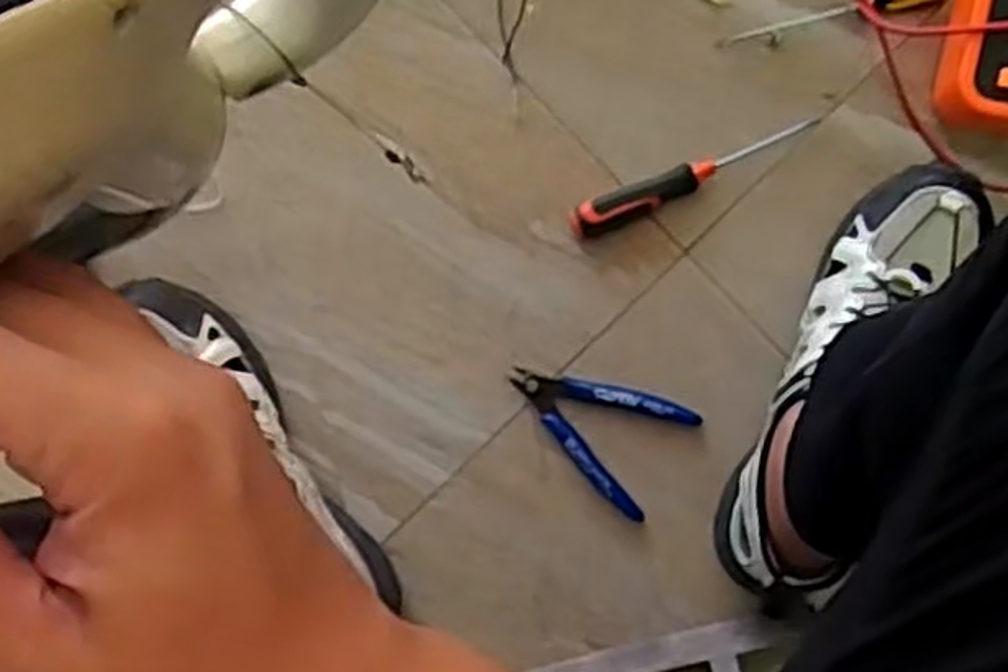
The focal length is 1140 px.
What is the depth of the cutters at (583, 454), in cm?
73.9
